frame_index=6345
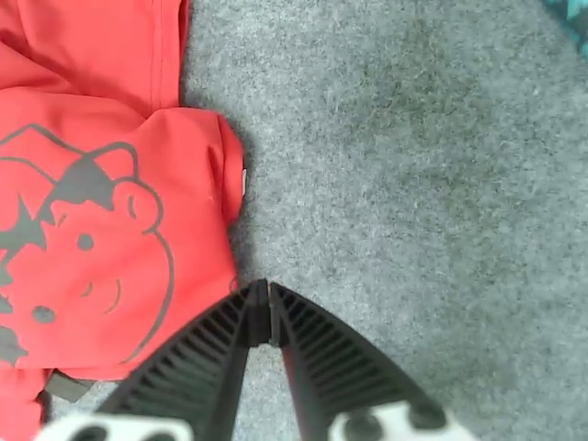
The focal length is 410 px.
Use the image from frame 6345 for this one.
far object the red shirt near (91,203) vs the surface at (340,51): surface at (340,51)
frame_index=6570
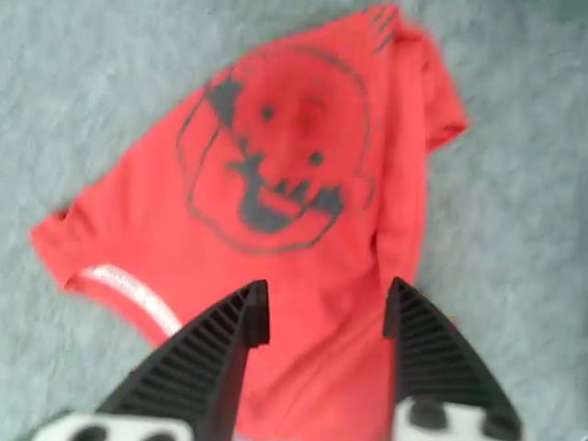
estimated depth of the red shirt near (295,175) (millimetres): 260
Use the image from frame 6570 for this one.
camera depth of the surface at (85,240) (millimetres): 294
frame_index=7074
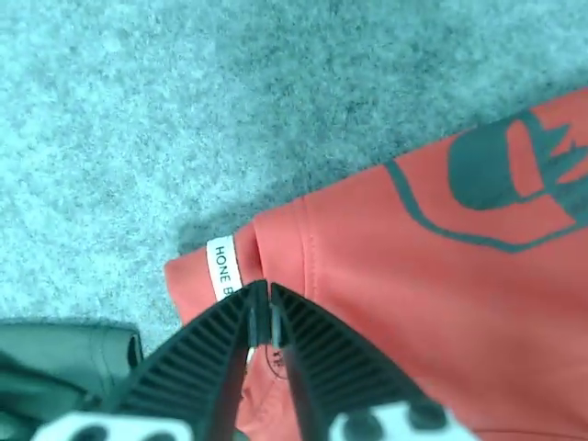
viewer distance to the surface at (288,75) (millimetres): 150
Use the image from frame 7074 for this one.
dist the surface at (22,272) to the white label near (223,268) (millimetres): 93
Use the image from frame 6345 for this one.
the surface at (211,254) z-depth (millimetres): 208
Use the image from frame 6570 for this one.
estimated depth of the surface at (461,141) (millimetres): 259
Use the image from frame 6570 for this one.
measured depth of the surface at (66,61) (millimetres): 307
